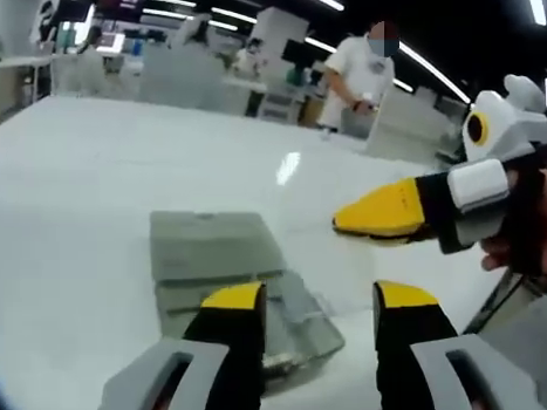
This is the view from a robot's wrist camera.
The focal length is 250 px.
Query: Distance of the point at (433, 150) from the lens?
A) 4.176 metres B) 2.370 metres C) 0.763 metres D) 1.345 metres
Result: D) 1.345 metres
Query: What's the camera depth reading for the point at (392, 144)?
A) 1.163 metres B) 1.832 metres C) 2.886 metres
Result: A) 1.163 metres
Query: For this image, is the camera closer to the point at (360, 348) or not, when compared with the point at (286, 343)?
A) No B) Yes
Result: A) No
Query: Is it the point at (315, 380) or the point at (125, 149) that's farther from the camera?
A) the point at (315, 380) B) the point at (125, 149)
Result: B) the point at (125, 149)
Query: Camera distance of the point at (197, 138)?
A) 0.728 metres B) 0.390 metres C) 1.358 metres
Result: A) 0.728 metres
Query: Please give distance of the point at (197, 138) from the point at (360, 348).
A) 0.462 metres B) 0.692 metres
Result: B) 0.692 metres
